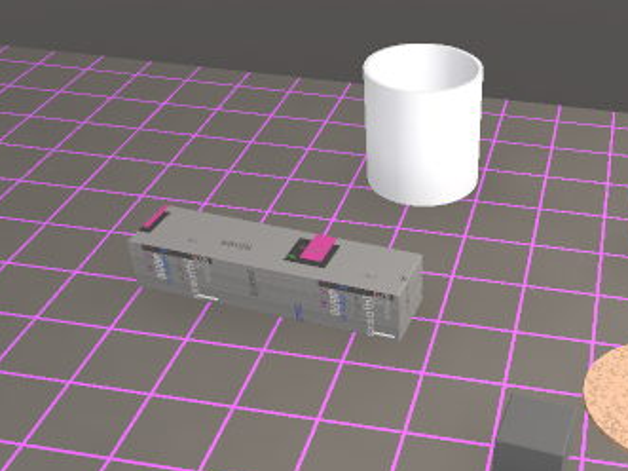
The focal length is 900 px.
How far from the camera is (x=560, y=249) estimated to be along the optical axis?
2.092 ft

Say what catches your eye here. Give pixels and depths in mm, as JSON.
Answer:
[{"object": "block", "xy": [532, 447], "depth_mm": 437}]

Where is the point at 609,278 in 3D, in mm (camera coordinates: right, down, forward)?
(206, 29, 606)

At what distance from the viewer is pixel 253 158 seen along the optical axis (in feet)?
2.531

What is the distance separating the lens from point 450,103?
2.136 ft

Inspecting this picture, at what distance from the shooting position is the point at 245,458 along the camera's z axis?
496 millimetres

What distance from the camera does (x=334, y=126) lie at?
81.3 cm

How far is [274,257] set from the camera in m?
0.585

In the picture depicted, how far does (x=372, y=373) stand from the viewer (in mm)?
544

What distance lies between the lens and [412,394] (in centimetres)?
52.7
